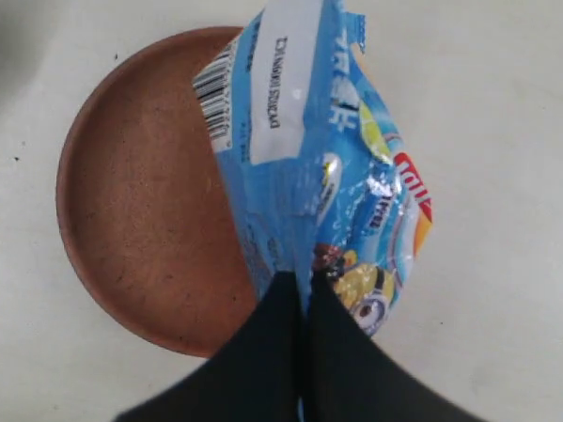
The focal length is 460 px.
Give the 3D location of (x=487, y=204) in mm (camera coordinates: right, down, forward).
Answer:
(115, -4, 259)

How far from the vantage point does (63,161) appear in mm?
186

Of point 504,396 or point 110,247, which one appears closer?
point 110,247

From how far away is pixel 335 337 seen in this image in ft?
0.278

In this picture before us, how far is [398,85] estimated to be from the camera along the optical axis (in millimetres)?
236

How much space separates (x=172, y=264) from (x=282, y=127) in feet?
0.382

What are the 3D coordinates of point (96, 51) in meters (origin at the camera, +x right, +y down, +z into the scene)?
(-0.079, -0.068, 0.198)

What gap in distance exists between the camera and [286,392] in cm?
6.6

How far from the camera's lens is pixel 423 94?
240mm

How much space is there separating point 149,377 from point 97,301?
0.047 m

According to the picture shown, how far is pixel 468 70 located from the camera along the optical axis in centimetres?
24.5

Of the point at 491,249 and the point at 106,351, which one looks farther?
the point at 491,249

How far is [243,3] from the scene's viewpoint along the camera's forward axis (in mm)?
211

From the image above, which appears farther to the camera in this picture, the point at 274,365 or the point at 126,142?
the point at 126,142

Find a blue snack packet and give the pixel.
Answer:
(317, 162)

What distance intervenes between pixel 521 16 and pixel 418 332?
0.596ft

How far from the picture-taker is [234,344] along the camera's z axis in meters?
0.082

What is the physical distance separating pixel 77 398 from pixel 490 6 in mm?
282
